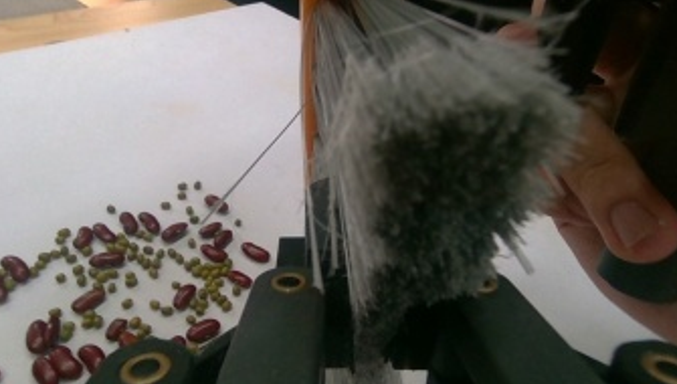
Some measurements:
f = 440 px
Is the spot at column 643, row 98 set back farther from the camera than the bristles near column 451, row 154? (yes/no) Yes.
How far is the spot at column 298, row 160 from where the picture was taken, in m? 0.324 metres.
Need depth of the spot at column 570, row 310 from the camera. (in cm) 28.0 centimetres.
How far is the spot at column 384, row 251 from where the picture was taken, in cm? 6.5 centimetres.
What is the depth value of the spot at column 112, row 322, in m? 0.193 metres.
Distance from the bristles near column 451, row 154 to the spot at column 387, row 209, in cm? 1.1 centimetres.
